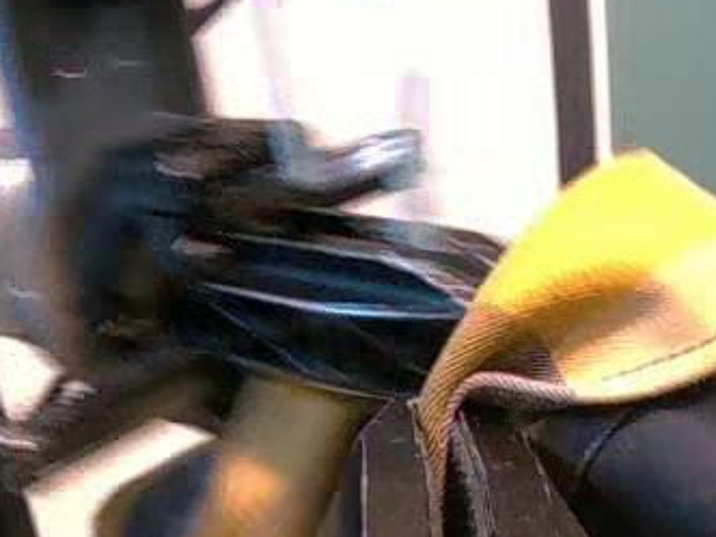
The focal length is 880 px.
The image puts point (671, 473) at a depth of 0.089 metres.
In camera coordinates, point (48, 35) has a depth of 0.155 metres.
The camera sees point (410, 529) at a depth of 0.078 metres.
